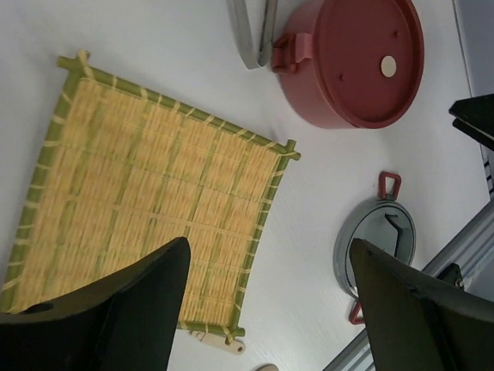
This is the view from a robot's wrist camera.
Need the left-right offset of the red lid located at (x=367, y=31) wrt the fingertips. I need it in millimetres.
Approximately 89 millimeters right.
how far away is the red lid from the camera in this shot
I need it in millimetres.
Close to 323 millimeters.
